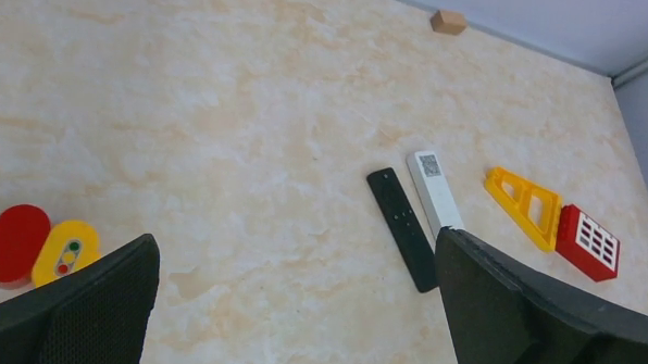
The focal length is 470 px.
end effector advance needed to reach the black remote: 0.25 m
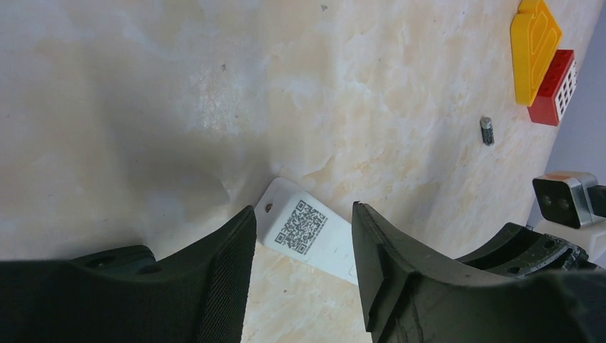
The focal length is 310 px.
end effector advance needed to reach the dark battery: 0.17 m
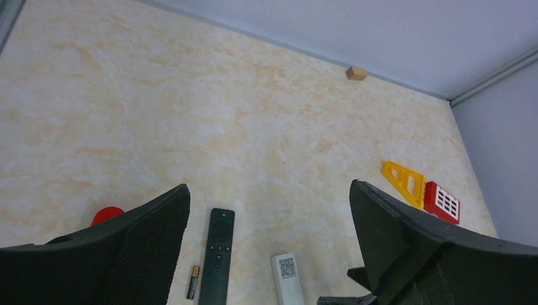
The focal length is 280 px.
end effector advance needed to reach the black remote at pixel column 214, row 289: 0.02 m
